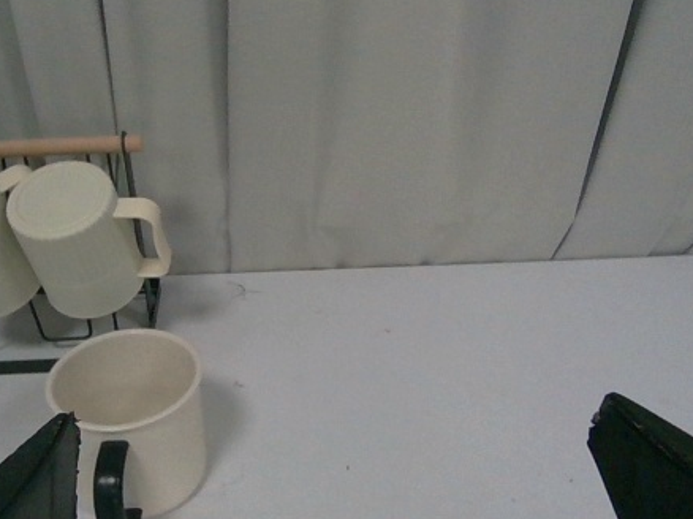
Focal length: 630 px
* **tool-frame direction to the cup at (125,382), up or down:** down
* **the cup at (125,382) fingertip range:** 35.8 centimeters
